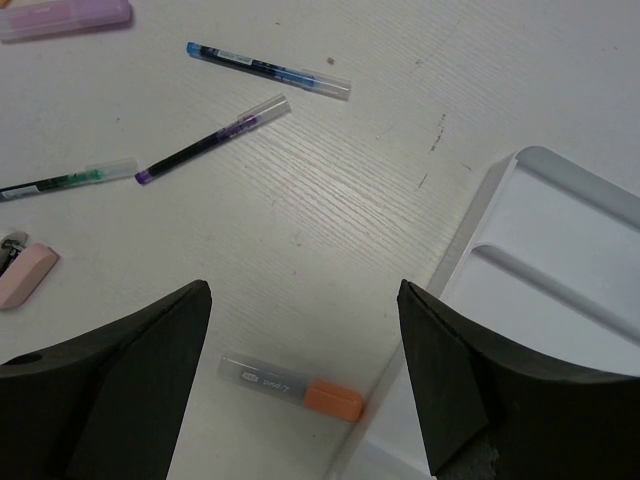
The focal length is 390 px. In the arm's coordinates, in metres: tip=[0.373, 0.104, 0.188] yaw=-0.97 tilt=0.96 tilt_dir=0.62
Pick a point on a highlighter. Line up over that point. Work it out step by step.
Highlighter: pixel (325, 397)
Spot straight below the gripper: (317, 280)
Gap right in the image ~ 0.008 m
Gap up in the image ~ -0.091 m
Image right, in the arm's axes = (cos(yaw), sin(yaw)) = (cos(-0.97), sin(-0.97)) = (0.565, -0.825)
Image up, in the arm's axes = (-sin(yaw), cos(yaw)) = (0.825, 0.565)
Move = gap right * image right + gap up * image up = 0.008 * (0.565, -0.825) + (-0.091) * (0.825, 0.565) = (-0.071, -0.058) m
New position = tip + move = (0.373, 0.104) + (-0.071, -0.058) = (0.302, 0.046) m
Distance to move = sqrt((-0.071)**2 + (-0.058)**2) = 0.092 m
Lined up to begin with (within 0.02 m)? 0.092 >= 0.02, so no
